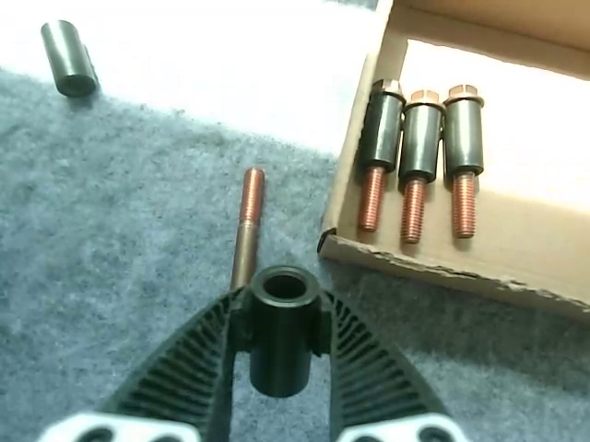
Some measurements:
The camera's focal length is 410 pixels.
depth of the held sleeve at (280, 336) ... 115 mm
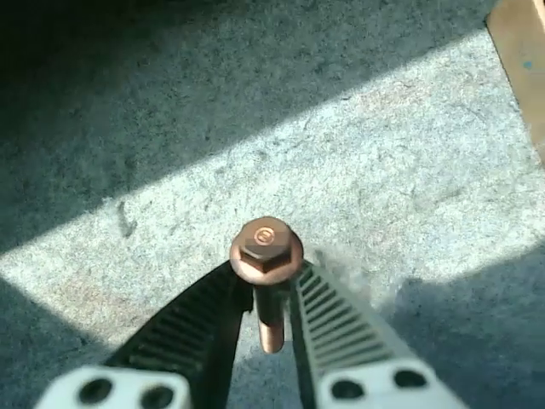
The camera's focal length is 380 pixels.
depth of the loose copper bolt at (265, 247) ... 116 mm
